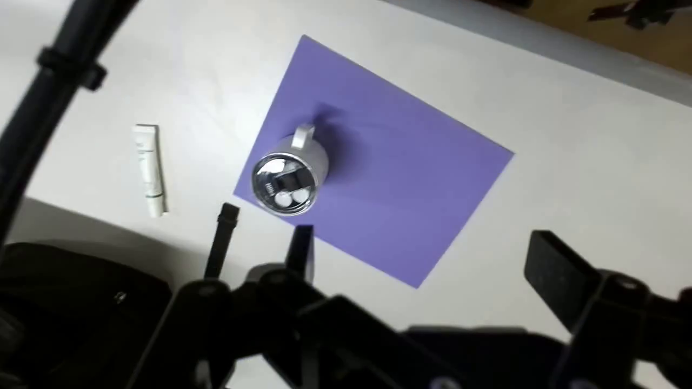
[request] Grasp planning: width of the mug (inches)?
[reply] 3.0
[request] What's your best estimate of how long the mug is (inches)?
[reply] 4.5
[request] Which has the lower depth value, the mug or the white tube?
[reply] mug
